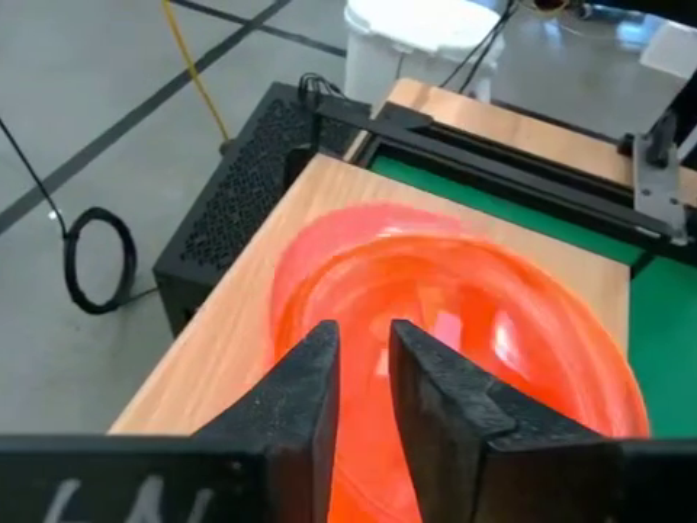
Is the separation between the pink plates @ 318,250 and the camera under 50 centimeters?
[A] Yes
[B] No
[A]
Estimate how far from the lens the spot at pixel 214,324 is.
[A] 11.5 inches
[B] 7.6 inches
[B]
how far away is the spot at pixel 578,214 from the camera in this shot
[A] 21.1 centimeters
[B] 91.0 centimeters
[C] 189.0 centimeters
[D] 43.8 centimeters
[D]
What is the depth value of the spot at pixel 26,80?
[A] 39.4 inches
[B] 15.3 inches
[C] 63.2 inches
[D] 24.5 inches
[C]
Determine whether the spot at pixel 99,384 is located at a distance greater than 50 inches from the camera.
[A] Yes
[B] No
[B]
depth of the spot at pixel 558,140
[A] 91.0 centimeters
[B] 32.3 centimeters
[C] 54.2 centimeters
[C]
